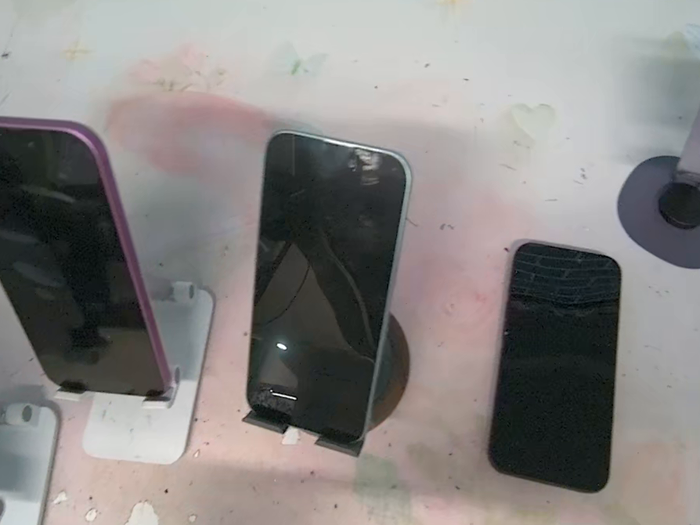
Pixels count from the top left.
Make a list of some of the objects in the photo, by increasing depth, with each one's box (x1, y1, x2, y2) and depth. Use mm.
- black smartphone: [247, 132, 410, 444]; 260 mm
- black smartphone: [489, 242, 621, 492]; 331 mm
- white phone stand: [56, 282, 214, 465]; 341 mm

